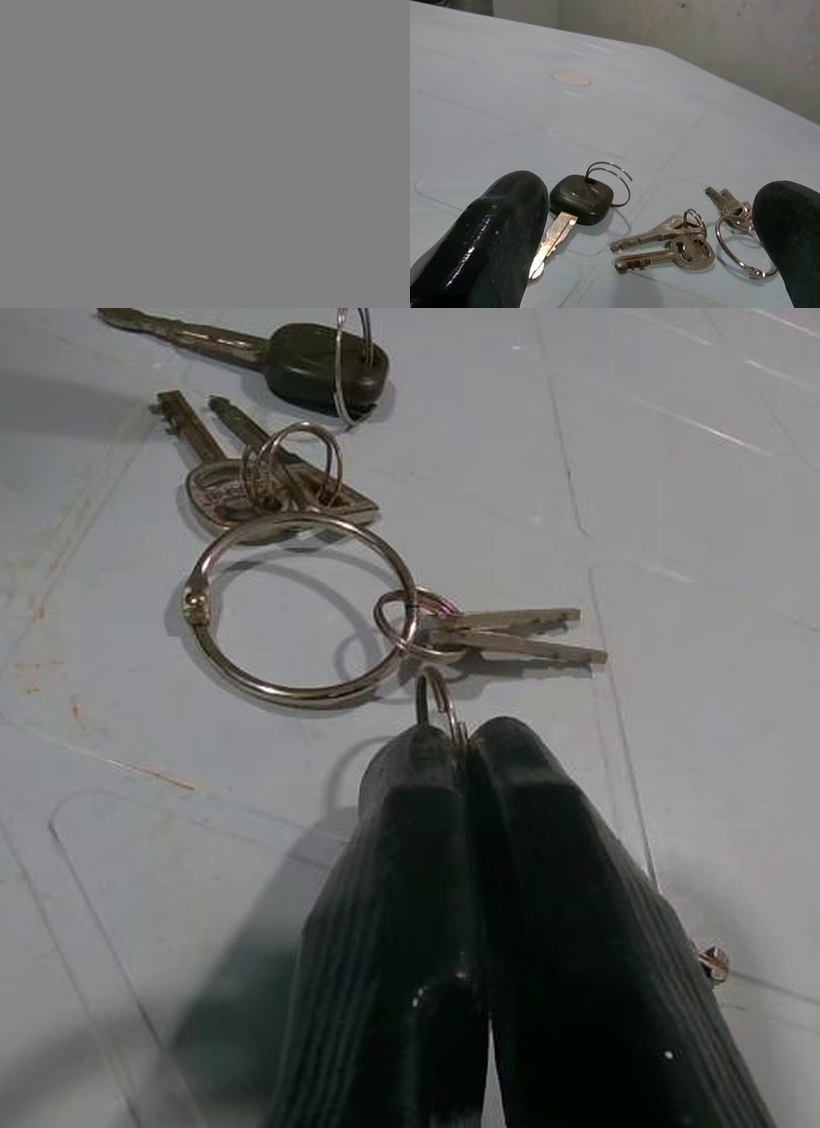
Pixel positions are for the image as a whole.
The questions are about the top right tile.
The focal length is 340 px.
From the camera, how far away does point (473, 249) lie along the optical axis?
0.208ft

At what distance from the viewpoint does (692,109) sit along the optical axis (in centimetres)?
43.5

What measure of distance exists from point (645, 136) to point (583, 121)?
0.195ft

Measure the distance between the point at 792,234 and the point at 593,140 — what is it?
0.685ft

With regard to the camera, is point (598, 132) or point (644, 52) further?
point (644, 52)

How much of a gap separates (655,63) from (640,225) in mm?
587

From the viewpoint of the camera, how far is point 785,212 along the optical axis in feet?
0.28

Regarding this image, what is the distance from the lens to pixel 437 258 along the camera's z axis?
6.2 cm

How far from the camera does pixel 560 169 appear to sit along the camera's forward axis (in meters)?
0.23

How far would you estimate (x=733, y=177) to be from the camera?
0.28 m

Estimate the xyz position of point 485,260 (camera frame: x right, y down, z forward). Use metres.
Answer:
(-0.024, 0.020, 0.063)

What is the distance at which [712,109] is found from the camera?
1.514 ft

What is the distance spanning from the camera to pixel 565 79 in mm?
422

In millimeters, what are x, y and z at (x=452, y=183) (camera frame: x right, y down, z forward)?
(-88, 16, 188)

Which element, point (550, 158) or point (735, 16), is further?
point (735, 16)

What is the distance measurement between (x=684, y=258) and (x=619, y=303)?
0.05m

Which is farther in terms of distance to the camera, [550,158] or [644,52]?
[644,52]
